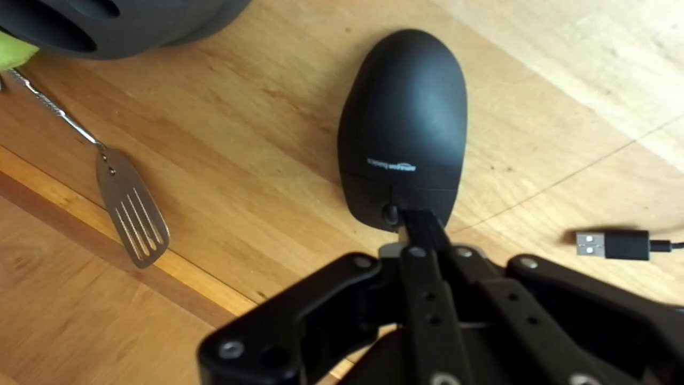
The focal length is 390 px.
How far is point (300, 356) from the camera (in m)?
0.088
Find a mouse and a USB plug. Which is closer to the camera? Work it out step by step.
Mouse: at (403, 112), depth: about 16.2 cm
USB plug: at (614, 244), depth: about 18.8 cm
Compare the depths: 16.2 < 18.8
Closer to the camera: mouse
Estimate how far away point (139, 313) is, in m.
0.331
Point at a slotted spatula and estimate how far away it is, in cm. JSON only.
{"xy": [133, 208], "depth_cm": 29.0}
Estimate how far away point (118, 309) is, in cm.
32.6
